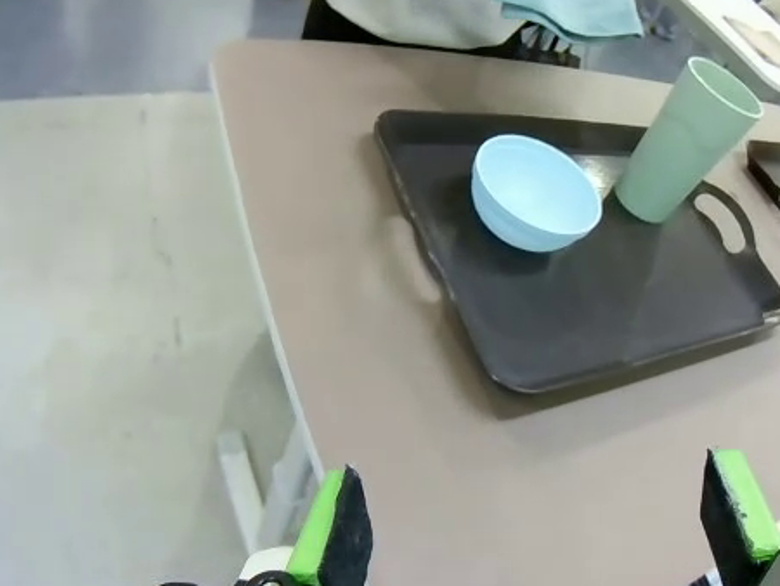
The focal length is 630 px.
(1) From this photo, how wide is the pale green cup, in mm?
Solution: 74 mm.
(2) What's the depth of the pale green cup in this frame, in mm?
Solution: 526 mm.
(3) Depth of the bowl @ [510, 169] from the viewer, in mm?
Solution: 551 mm.
